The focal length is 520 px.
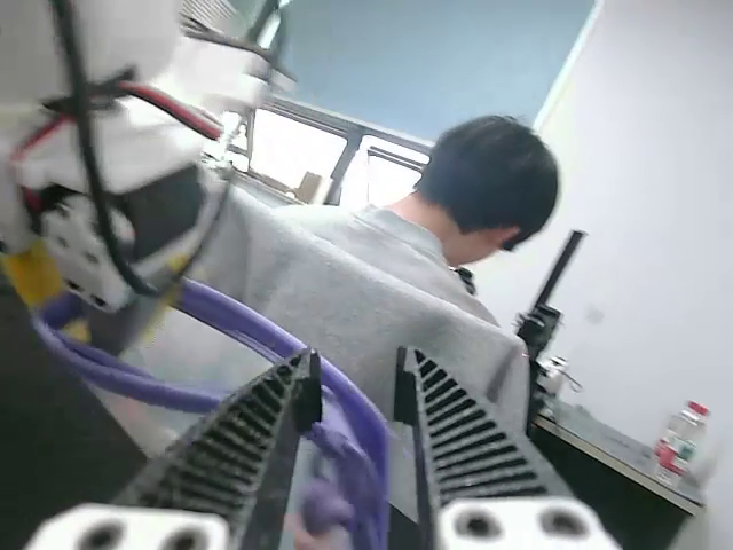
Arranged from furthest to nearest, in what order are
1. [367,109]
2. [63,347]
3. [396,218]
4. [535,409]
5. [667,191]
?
[367,109]
[667,191]
[535,409]
[396,218]
[63,347]

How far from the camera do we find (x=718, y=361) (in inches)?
50.63

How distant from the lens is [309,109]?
2.10 meters

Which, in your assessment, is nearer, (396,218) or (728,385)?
(396,218)

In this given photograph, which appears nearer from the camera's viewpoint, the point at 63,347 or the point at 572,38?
the point at 63,347

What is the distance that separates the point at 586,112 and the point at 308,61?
45.22 inches

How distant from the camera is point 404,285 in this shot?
505mm

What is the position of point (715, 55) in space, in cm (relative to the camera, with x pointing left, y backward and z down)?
(-98.2, -143.0, -59.2)

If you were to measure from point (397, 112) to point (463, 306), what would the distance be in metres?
1.48

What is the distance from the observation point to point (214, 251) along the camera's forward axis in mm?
606

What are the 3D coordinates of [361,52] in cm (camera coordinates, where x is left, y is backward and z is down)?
(-0.6, -203.6, -85.1)

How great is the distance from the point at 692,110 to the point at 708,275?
1.513ft

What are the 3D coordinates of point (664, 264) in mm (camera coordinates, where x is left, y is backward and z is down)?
(-814, -1392, -15)

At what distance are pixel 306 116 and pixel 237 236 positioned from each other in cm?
162.3

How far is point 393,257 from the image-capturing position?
0.59 m

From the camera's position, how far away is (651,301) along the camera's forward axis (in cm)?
139.0

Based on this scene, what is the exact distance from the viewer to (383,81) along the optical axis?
1.96 m

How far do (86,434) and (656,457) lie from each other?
1.20 meters

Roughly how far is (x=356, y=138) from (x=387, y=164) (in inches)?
7.17

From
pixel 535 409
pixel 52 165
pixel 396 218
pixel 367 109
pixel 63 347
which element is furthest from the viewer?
pixel 367 109

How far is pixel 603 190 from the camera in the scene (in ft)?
4.93

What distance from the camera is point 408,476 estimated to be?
1.511 feet
